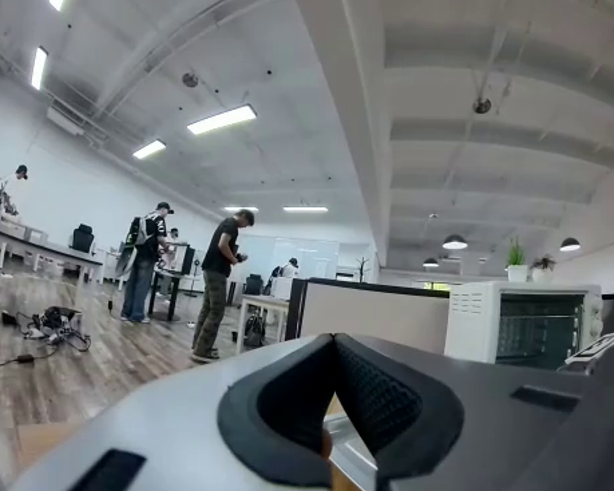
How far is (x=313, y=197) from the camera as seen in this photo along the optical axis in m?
5.618

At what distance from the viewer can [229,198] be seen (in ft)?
21.210

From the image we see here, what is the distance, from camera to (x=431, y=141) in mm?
2734

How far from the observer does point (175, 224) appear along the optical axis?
203.69 inches

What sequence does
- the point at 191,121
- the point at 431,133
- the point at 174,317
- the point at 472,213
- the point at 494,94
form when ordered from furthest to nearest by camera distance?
the point at 472,213 → the point at 191,121 → the point at 174,317 → the point at 431,133 → the point at 494,94

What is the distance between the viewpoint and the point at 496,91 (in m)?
1.537

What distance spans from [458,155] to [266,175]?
443.3cm

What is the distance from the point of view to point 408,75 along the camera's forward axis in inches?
74.66

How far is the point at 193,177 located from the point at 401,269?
271.41 inches

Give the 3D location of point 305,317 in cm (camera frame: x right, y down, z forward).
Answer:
(-0.9, 28.8, 78.6)

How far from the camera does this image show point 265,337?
304.9cm

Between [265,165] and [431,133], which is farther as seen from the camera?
[265,165]

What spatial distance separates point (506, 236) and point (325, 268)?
5.657m

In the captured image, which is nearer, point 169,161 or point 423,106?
point 423,106

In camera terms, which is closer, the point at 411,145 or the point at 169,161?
the point at 411,145

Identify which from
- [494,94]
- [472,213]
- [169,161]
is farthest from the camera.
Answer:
[169,161]

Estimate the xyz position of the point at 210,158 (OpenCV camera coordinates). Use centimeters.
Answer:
(-247.9, -216.9, 470.1)

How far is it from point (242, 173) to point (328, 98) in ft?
10.835

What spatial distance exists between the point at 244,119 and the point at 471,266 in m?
6.694

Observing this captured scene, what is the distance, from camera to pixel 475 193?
3486 mm

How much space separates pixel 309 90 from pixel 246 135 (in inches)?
69.77

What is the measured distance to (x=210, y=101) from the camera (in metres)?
2.934

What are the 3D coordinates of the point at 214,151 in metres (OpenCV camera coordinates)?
(-2.248, -2.207, 4.419)
